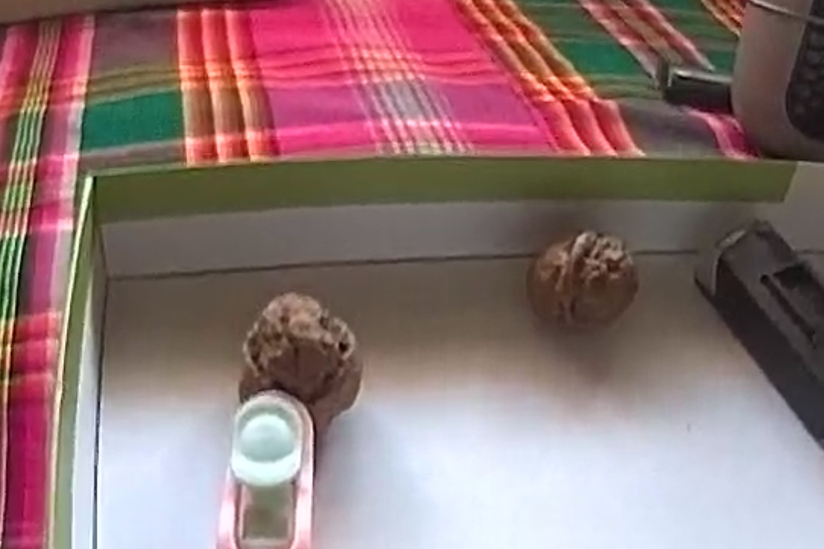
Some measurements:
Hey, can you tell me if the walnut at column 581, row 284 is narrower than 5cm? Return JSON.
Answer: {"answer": true}
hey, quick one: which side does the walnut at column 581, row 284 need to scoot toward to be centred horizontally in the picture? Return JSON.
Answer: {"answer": "left"}
